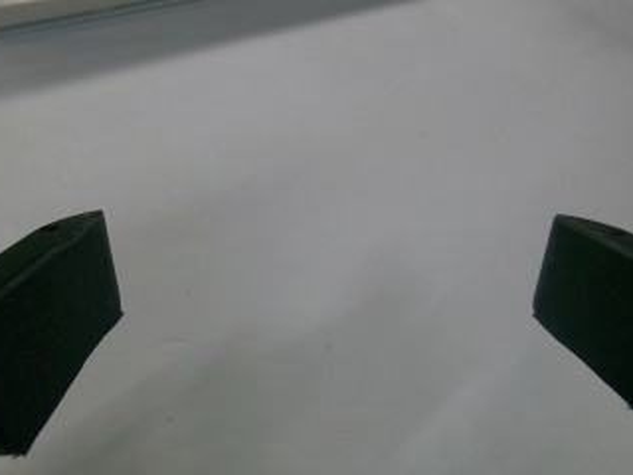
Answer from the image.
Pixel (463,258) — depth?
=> 17.4 cm.
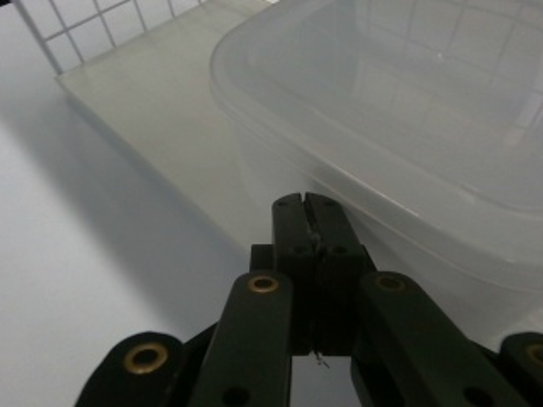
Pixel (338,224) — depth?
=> 8.8 cm.
